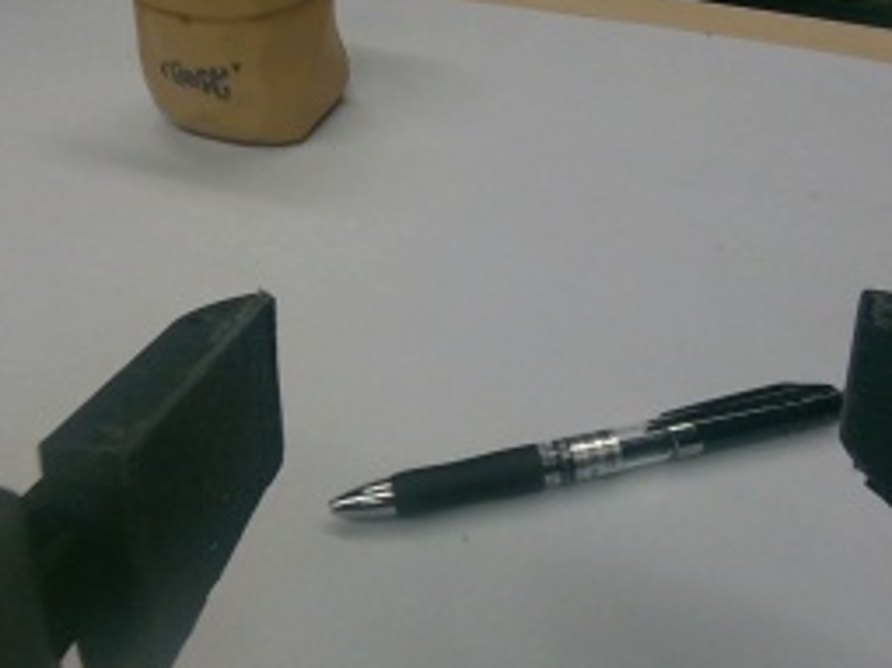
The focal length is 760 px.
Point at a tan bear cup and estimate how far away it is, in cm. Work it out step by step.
Position in the image: (243, 54)
Endpoints: (137, 38), (335, 10)
Apparent size = √((335 − 137)² + (38 − 10)²) = 200 px
Actual size ≈ 7.9 cm
Depth = focal length × actual size / apparent size = 760 × 7.9 / 200 = 30.0 cm
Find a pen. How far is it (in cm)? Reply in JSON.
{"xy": [701, 428], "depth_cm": 20.1}
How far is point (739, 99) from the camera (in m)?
0.343
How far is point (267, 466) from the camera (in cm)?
9.3
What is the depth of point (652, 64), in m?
0.369
